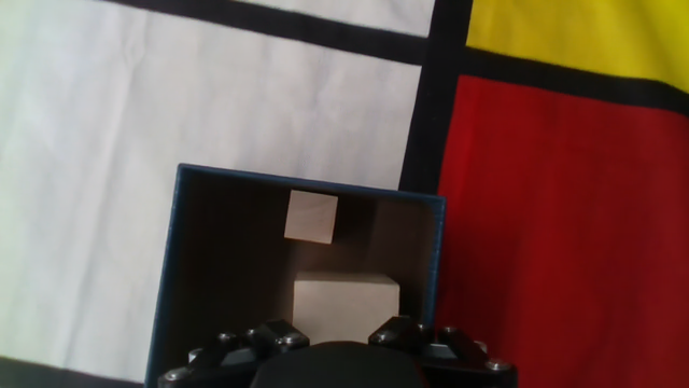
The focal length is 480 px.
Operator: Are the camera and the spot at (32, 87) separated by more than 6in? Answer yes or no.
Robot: yes
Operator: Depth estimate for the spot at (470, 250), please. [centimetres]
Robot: It's about 33.5cm away.
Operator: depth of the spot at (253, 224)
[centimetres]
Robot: 32.3cm, roughly.
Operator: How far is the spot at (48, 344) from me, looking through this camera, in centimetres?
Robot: 31.6cm.
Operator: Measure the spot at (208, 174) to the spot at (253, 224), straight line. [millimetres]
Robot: Straight line: 64mm.
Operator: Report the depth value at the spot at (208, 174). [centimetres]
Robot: It's about 27.0cm away.
